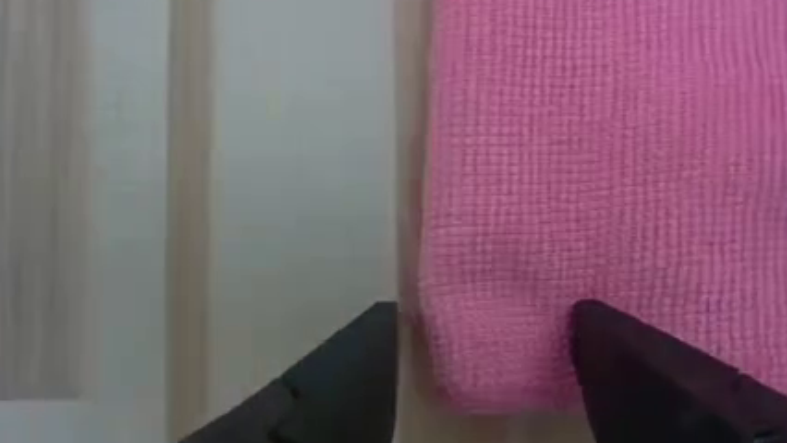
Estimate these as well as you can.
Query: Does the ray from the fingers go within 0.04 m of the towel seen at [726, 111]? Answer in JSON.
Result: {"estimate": false}
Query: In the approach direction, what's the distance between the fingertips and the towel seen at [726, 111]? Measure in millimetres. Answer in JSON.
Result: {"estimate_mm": 14}
